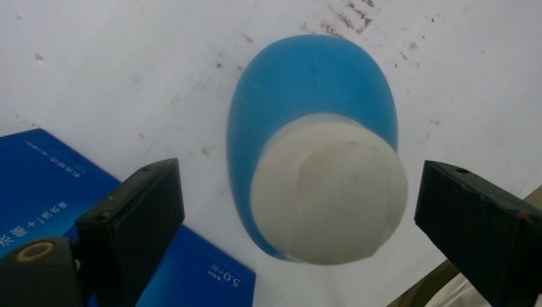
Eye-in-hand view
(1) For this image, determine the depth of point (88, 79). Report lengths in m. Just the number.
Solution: 0.235
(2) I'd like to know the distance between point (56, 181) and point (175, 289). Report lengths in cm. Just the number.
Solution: 12.6
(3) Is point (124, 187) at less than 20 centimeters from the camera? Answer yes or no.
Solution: yes
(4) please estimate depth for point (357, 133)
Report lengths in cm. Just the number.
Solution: 4.6
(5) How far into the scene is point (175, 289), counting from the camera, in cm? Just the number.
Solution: 21.3
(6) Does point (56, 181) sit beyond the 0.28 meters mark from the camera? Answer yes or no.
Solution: no
